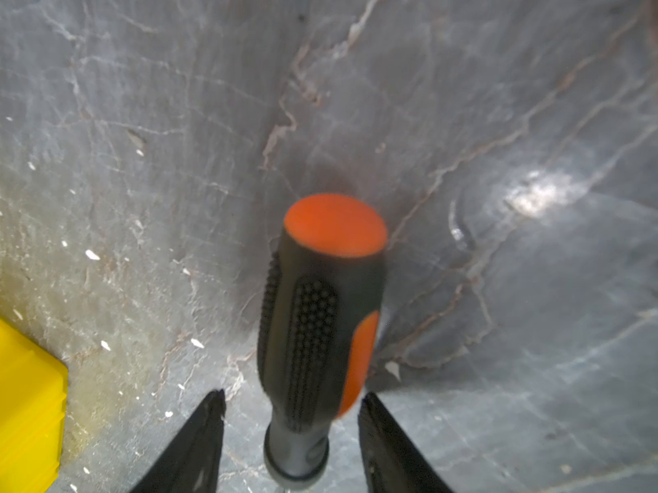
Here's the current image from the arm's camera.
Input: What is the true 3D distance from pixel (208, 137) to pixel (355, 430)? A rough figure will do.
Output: 11 cm
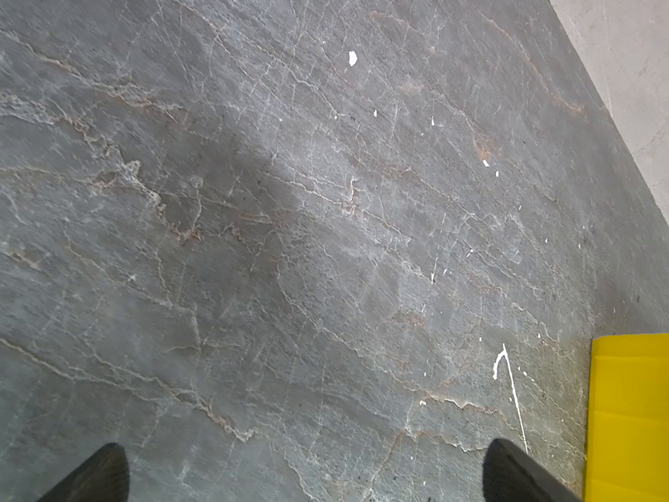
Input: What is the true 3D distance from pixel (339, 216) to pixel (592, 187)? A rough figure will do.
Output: 33 cm
